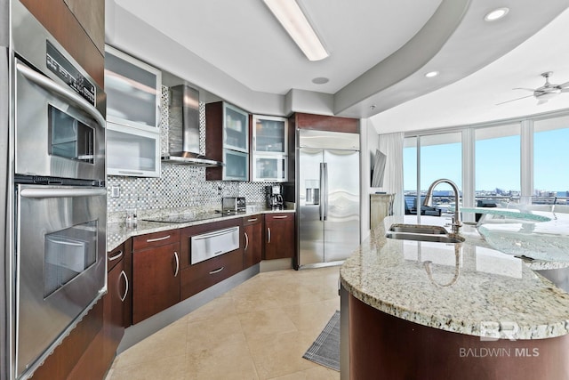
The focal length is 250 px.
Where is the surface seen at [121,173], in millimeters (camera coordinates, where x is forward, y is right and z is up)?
(2135, -1386, 143)

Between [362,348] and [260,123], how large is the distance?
3511mm

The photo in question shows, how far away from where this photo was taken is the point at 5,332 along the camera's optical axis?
23.0 inches

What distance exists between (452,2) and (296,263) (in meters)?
3.36

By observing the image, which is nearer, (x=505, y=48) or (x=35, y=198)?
(x=35, y=198)

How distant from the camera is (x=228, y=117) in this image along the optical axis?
133 inches

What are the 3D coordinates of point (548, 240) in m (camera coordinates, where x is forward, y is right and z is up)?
(1.16, 1.22, -0.23)

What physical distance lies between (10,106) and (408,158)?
7.27 metres

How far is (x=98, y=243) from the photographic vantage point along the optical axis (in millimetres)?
1112

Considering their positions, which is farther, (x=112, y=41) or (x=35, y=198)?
(x=112, y=41)

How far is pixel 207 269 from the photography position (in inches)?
104

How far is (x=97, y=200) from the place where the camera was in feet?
3.56

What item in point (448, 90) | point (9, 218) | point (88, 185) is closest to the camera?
point (9, 218)

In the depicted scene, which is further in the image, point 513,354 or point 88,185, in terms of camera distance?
point 88,185

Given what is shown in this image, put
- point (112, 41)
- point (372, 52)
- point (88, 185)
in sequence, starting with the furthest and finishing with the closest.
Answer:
point (372, 52), point (112, 41), point (88, 185)

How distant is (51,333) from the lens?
0.75m

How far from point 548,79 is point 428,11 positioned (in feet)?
8.95

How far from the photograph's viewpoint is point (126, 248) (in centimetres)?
187

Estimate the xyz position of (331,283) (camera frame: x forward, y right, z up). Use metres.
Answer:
(3.25, 0.60, -1.21)

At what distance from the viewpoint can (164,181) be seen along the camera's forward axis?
284 centimetres

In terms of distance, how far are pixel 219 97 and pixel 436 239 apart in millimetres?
2831

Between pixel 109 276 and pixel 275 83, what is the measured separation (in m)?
3.03

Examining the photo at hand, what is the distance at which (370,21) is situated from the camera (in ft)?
7.43
